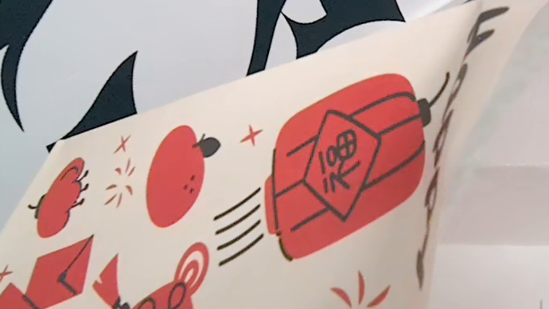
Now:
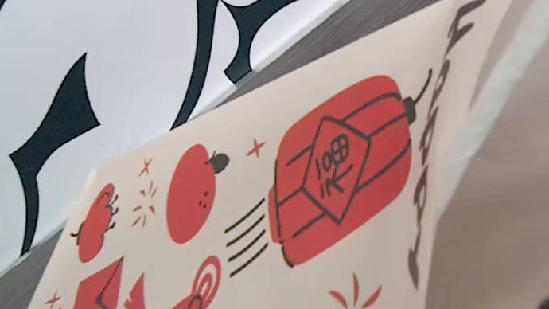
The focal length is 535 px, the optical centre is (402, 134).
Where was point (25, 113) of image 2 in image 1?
[68, 106]
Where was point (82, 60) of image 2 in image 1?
[131, 58]
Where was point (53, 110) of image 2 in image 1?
[96, 105]
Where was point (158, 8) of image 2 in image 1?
[216, 14]
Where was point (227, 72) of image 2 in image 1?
hidden
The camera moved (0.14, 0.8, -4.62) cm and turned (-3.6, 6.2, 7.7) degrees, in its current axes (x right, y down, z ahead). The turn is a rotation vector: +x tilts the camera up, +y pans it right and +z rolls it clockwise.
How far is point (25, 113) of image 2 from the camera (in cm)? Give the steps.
Same point in image 1: (68, 106)
Lens distortion: small
With the camera's turn undone = (68, 106) rotated by (3.6, -6.2, -7.7) degrees = (-23, 122)
Parallax in x = -23 − 25 = -48 px
Pixels from centre = -23 − 402 = -425 px
Depth = (focal length × move right − pixels from centre × move ahead) ÷ parallax = (535 × 0.14 − (-425) × (-4.62)) ÷ (-48) = (74.9 − 1963.5) ÷ (-48) = -1888.6 ÷ (-48) = 39.3 cm
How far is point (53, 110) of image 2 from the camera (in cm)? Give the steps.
Same point in image 1: (96, 105)
Lens distortion: small
With the camera's turn undone = (96, 105) rotated by (3.6, -6.2, -7.7) degrees = (9, 116)
Parallax in x = 9 − 53 = -44 px
Pixels from centre = 9 − 402 = -393 px
Depth = (focal length × move right − pixels from centre × move ahead) ÷ parallax = (535 × 0.14 − (-393) × (-4.62)) ÷ (-44) = (74.9 − 1815.66) ÷ (-44) = -1740.76 ÷ (-44) = 39.6 cm
